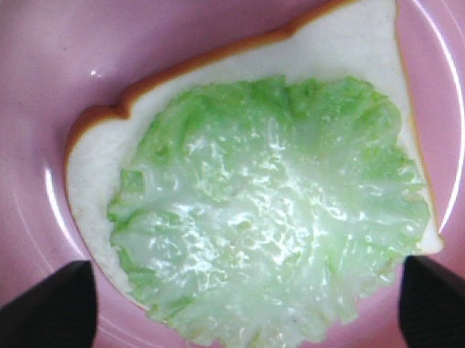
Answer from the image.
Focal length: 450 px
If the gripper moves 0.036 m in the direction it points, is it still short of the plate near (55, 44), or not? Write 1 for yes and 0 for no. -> 1
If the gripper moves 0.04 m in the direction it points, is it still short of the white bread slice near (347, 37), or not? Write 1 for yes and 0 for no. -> 1
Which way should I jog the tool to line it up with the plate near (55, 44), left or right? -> left
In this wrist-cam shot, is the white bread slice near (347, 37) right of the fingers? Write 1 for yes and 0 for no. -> 1
